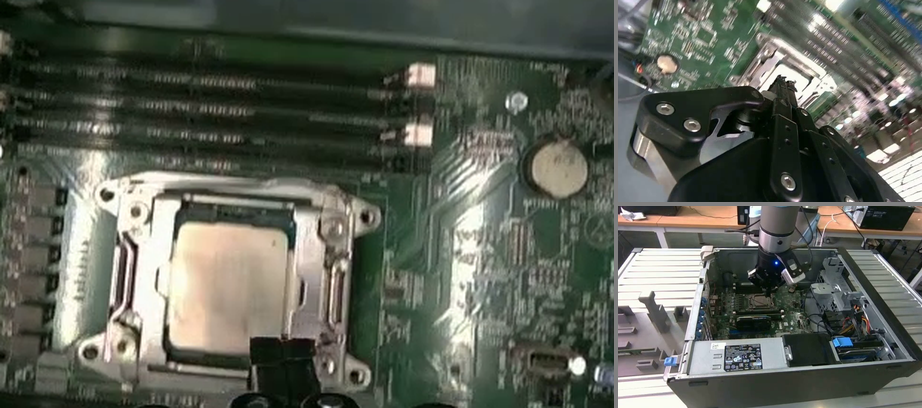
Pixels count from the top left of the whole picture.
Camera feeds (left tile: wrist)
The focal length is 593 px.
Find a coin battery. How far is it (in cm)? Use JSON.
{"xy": [553, 169], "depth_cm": 20.7}
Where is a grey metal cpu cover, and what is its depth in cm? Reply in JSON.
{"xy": [164, 217], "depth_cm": 20.6}
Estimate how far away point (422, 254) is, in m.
0.210
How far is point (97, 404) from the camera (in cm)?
20.4
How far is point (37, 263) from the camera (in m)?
0.204
